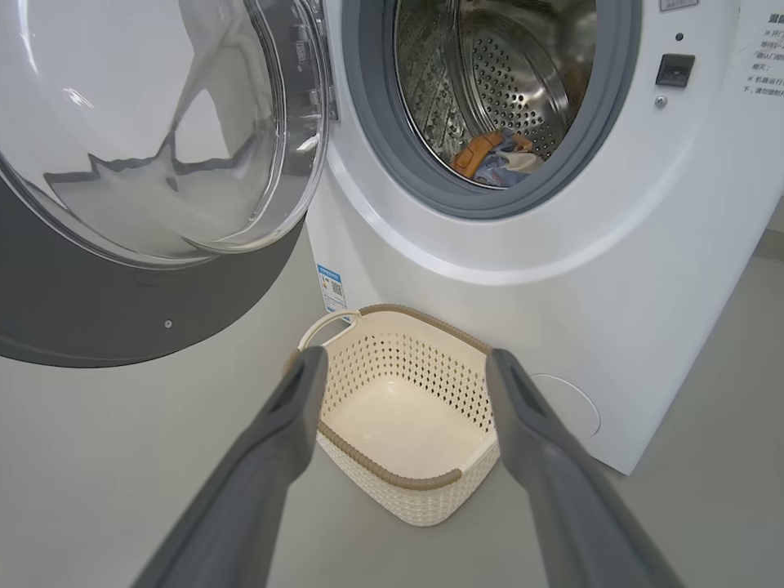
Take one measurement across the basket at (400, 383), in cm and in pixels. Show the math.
Physical span ~ 28.5 cm
Endpoints: (386, 305), (427, 525)
Span in pixels = sqrt((427 - 386)**2 + (525 - 305)**2) = 224 px
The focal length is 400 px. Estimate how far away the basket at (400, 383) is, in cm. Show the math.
Depth = focal length * physical span / span in pixels = 400 * 28.5 / 224 = 50.9 cm
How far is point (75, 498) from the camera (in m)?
0.513
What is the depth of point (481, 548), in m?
0.431
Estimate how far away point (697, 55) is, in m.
0.261
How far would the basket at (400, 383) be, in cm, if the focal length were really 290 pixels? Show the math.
Depth = focal length * physical span / span in pixels = 290 * 28.5 / 224 = 36.9 cm
